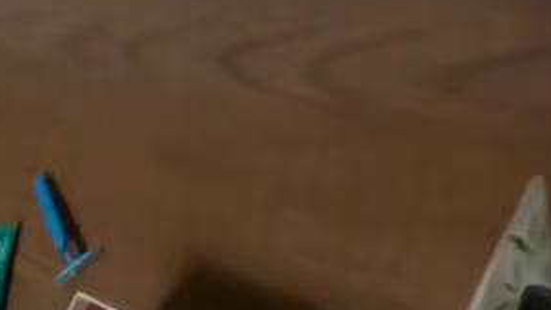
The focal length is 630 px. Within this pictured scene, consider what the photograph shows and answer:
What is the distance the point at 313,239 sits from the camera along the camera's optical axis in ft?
1.52

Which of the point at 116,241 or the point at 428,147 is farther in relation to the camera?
the point at 116,241

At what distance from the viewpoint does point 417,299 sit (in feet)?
1.39

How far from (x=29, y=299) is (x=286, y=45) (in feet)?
1.03

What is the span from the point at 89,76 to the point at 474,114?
37.1 centimetres

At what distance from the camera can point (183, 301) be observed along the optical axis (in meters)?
0.48

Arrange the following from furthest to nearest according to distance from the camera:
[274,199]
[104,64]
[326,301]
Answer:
[104,64]
[274,199]
[326,301]

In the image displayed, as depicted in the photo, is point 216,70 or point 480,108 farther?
point 216,70

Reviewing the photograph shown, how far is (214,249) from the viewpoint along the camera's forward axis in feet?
1.60

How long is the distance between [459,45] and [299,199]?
0.17 m

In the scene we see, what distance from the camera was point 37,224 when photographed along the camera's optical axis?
1.844 ft

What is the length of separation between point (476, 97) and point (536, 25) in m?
0.07

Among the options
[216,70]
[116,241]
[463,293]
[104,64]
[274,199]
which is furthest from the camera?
[104,64]

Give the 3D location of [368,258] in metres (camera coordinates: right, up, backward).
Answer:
(0.062, -0.070, -0.445)

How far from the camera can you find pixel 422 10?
51.0cm

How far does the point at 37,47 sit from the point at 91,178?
0.20 meters

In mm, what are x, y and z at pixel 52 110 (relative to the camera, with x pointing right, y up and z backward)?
(-228, 45, -618)

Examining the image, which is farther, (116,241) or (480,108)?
(116,241)

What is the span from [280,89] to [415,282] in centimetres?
19.1

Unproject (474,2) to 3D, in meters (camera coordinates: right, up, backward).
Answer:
(0.153, 0.119, -0.496)

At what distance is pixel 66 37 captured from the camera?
0.66m

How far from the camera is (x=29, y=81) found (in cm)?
65.2

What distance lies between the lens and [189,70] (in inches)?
22.59
